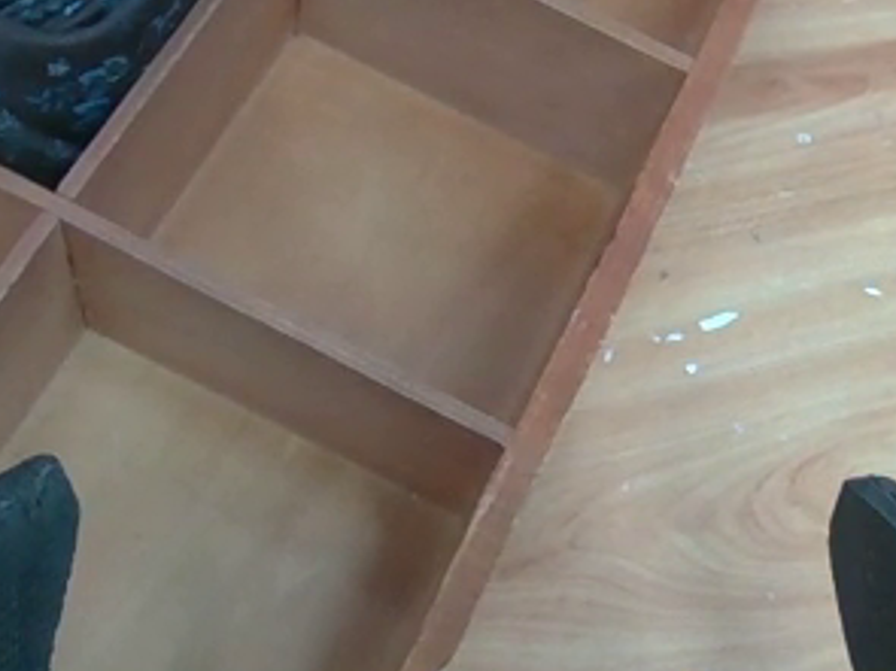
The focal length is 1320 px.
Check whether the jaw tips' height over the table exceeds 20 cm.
No.

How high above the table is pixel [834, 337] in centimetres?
It's 0.0 cm up.

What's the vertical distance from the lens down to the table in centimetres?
It's 24.8 cm up.

